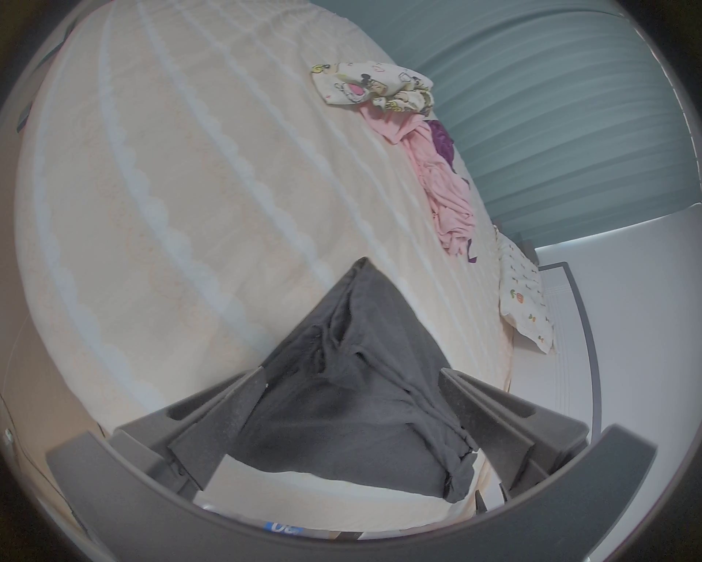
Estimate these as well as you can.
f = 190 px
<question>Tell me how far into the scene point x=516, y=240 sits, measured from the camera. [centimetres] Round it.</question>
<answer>It's roughly 125 centimetres from the lens.</answer>
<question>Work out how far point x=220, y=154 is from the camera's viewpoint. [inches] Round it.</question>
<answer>It's roughly 5 inches from the lens.</answer>
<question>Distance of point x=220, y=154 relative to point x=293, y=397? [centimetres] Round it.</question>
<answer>The distance is about 20 centimetres.</answer>
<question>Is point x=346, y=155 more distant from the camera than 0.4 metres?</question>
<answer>no</answer>
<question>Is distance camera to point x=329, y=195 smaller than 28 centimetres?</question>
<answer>yes</answer>
